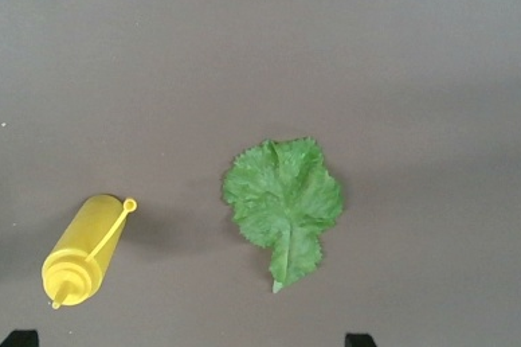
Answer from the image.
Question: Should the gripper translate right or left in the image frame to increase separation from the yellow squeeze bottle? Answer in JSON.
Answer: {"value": "right"}

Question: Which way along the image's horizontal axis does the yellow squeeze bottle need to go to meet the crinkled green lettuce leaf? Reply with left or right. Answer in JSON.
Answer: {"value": "right"}

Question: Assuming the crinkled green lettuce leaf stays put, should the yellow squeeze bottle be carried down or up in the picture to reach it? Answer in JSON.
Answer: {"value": "up"}

